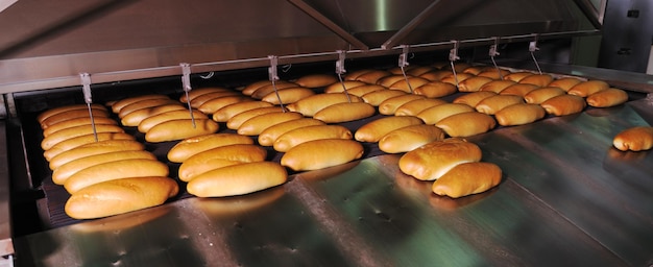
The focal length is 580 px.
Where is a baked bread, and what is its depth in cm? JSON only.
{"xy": [438, 158], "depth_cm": 154.0}
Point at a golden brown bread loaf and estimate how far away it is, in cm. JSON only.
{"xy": [120, 197], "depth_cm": 133.0}
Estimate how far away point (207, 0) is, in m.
1.83
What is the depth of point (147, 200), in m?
1.35
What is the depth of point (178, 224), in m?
1.31
